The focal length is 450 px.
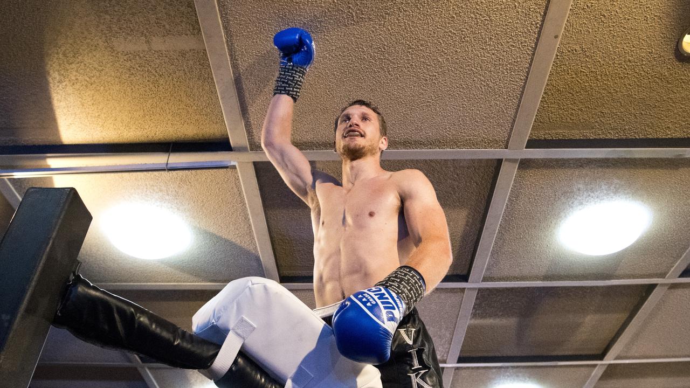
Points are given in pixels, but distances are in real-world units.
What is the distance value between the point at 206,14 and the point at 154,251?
4.71 ft

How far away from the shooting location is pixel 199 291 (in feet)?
9.82

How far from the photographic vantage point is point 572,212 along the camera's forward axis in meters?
2.51

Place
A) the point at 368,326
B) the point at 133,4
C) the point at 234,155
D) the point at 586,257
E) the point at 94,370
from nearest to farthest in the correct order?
the point at 368,326, the point at 133,4, the point at 234,155, the point at 586,257, the point at 94,370

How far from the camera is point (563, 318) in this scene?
10.4 ft

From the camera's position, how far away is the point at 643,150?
7.27 ft

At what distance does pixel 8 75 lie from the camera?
1968 mm

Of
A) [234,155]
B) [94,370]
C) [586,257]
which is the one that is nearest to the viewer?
[234,155]

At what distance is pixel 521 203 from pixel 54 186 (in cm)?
247

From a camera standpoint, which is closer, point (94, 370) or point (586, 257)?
point (586, 257)

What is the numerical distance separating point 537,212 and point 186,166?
6.24ft

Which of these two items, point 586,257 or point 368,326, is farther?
point 586,257

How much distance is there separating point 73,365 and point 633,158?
13.3 feet

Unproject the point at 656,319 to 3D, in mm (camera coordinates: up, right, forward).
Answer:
(-879, 2177, 3133)

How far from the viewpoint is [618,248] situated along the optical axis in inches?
103

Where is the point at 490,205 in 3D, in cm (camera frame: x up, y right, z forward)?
(-6, 79, 243)

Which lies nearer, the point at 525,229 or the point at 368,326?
the point at 368,326

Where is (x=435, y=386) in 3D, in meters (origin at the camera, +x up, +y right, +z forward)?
(-0.58, 0.28, 1.36)

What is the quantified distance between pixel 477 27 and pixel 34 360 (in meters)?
1.82

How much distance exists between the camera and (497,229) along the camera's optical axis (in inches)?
101

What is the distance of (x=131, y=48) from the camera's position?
190 centimetres

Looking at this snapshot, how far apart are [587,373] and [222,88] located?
351 centimetres

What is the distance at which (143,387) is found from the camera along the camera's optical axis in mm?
3723
